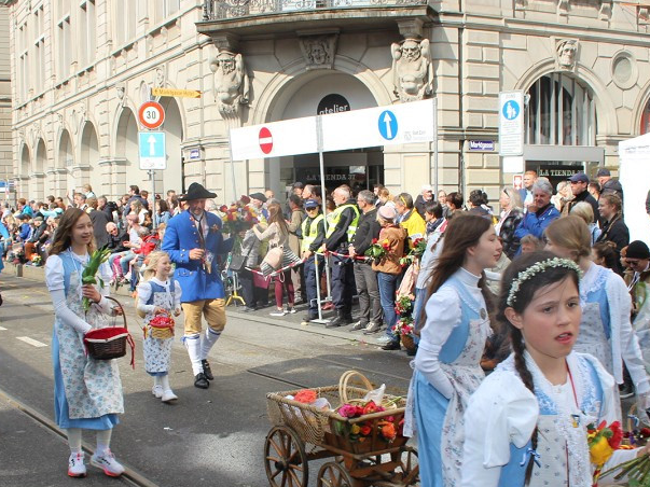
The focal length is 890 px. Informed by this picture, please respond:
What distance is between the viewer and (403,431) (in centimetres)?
479

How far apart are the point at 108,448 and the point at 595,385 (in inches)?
175

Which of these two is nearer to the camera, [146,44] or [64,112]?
[146,44]

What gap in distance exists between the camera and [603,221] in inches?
463

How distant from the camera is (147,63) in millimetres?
28241

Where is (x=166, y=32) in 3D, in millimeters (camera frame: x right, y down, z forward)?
(-4754, -6302, 26902)

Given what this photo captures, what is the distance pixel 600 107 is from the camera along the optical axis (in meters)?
23.7

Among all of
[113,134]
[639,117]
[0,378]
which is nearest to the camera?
[0,378]

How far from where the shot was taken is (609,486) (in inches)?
123

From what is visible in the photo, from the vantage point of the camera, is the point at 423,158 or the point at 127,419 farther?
the point at 423,158

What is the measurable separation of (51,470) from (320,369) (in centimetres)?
423

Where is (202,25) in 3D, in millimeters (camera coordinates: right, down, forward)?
(-3034, -5368, 22161)

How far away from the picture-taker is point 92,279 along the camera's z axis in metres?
6.70

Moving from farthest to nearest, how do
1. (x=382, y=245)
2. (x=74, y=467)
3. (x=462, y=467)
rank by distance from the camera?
1. (x=382, y=245)
2. (x=74, y=467)
3. (x=462, y=467)

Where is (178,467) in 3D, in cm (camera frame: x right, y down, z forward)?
(-111, 169, 665)

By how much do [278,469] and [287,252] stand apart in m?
9.88

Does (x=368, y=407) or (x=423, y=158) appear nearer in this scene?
(x=368, y=407)

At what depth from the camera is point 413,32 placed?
20.8 meters

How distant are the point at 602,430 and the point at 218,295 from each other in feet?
23.1

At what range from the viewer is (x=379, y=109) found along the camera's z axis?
15.1 meters

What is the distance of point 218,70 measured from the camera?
2285cm

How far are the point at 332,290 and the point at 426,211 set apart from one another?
1973 millimetres

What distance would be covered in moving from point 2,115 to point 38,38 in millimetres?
10654
